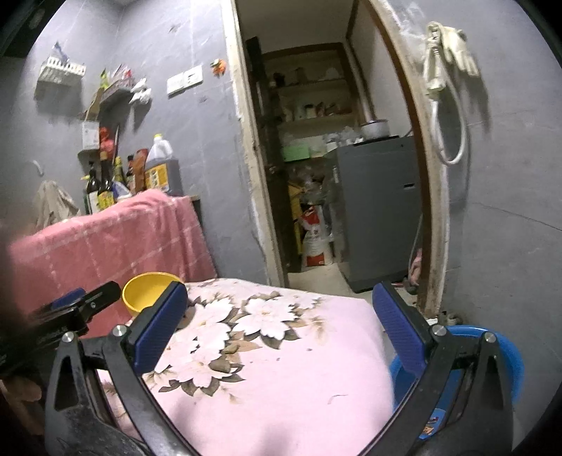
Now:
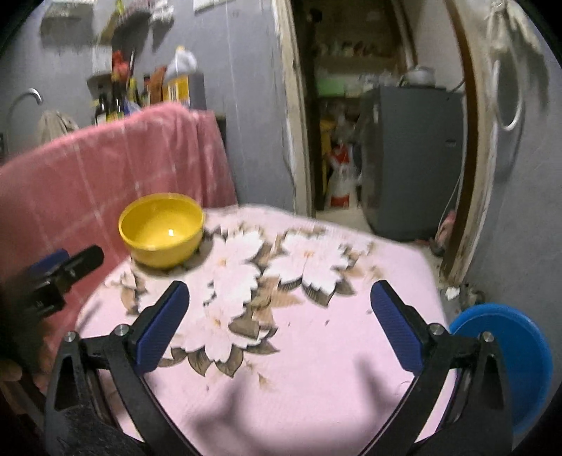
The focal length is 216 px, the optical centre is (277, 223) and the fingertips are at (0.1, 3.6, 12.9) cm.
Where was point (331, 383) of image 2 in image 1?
[281, 397]
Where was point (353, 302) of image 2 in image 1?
[298, 344]
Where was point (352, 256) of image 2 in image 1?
[298, 312]
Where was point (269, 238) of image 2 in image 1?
[236, 303]
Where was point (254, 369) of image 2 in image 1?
[227, 391]
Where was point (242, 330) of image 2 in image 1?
[219, 367]
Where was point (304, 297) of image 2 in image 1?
[262, 343]
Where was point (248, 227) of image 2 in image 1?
[221, 296]
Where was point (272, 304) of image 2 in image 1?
[239, 350]
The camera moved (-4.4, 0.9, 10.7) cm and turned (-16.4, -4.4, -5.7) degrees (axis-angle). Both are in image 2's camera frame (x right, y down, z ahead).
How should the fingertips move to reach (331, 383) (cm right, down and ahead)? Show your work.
Same point in image 1: (281, 397)
Lens distortion: too large to triangulate
Depth by eye ≈ 14.6 cm
Right of the camera ≈ 4.7 cm
Down from the camera ≈ 14.0 cm
From the fingertips = (right, down, depth) - fingertips = (4.7, 14.0, 14.6) - (0.1, 3.6, 12.9) = (4.6, 10.4, 1.7) cm
Is that point where the fingertips would close? no
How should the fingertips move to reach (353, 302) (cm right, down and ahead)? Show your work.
Same point in image 1: (298, 344)
Lens distortion: too large to triangulate
Depth by eye ≈ 22.1 cm
Right of the camera ≈ 8.6 cm
Down from the camera ≈ 9.0 cm
From the fingertips = (right, down, depth) - fingertips = (8.6, 9.0, 22.1) - (0.1, 3.6, 12.9) = (8.5, 5.4, 9.2) cm
Is that point where the fingertips would close? no
